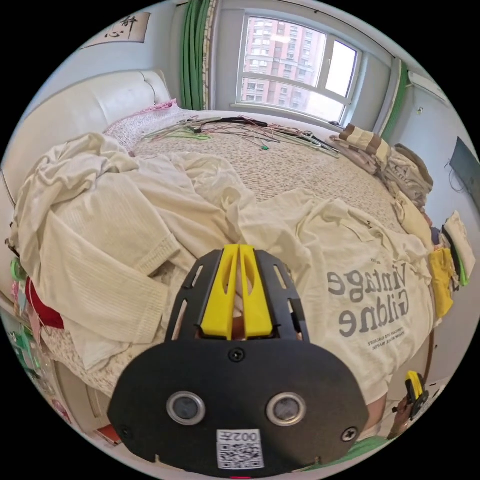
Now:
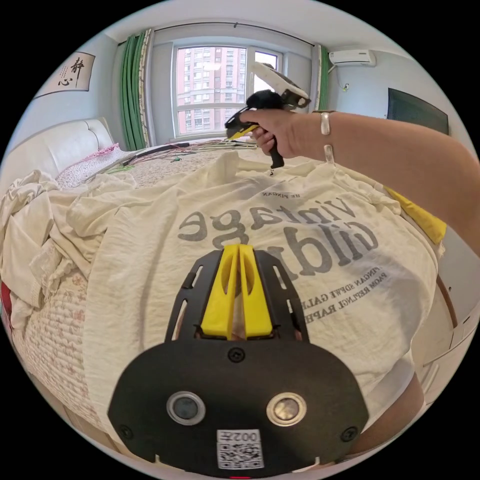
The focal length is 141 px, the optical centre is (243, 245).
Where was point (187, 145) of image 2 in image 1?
[264, 124]
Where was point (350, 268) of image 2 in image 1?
[391, 326]
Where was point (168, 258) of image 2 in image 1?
[322, 309]
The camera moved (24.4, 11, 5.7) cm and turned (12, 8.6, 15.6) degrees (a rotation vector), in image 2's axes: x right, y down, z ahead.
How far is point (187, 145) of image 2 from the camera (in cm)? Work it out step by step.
Match in image 1: (264, 124)
Lens distortion: too large to triangulate
Depth by eye ≈ 86.2 cm
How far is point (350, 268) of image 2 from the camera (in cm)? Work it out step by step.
Match in image 1: (391, 326)
Lens distortion: too large to triangulate
Depth by eye ≈ 15.8 cm
